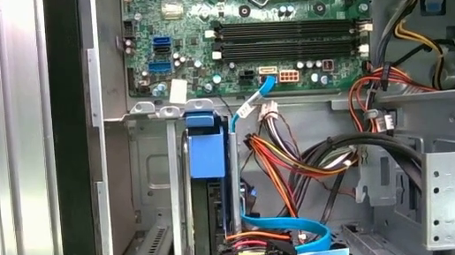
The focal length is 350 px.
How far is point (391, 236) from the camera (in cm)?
33.7
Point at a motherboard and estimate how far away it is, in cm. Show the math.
Location: (233, 3)
Opposite edges: (123, 9), (368, 9)
Size in the image = 368 − 123 = 245 px
True size ≈ 24.8 cm
Depth = focal length × true size / size in the image = 350 × 24.8 / 245 = 35.4 cm
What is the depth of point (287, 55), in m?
0.351
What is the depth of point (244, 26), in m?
0.349
